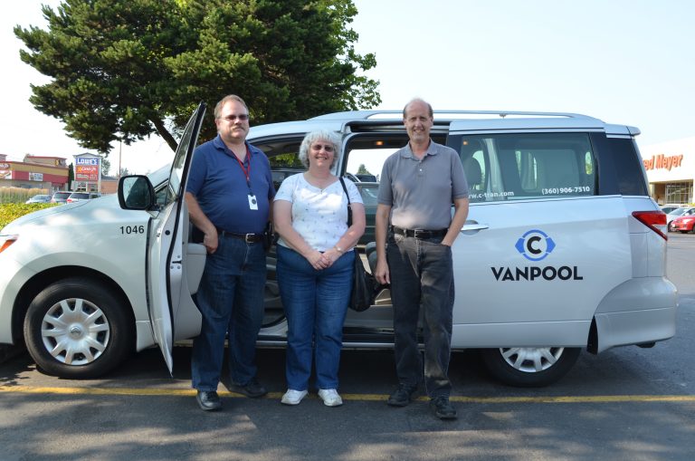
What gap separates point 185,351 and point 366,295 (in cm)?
197

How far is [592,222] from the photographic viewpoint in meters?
4.11

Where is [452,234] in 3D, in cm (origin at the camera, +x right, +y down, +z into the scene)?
(64, 2, 384)

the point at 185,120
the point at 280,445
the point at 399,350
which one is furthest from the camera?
the point at 185,120

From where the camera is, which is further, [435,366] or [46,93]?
[46,93]

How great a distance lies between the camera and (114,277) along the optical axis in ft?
13.6

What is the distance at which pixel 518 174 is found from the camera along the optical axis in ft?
14.0

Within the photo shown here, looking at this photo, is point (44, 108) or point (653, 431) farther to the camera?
point (44, 108)

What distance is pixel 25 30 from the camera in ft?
76.2

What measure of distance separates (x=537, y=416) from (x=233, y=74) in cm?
1841

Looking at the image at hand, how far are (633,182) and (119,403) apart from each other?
12.1 feet

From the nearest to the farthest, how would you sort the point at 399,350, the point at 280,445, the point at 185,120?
the point at 280,445 < the point at 399,350 < the point at 185,120

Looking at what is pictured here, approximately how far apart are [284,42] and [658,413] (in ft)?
65.7

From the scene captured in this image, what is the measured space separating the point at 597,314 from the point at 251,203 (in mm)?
2396

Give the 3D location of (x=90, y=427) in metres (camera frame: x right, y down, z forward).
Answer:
(-1.49, 1.14, 3.63)

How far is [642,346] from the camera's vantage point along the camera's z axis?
170 inches

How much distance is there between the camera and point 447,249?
3838 mm

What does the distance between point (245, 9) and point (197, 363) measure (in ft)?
64.3

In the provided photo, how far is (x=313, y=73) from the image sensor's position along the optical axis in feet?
74.6

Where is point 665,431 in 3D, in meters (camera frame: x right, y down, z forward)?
(1.89, 1.19, 3.72)

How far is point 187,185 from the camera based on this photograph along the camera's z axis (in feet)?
12.5

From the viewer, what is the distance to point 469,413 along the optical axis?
399cm

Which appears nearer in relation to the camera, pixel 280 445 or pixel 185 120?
pixel 280 445
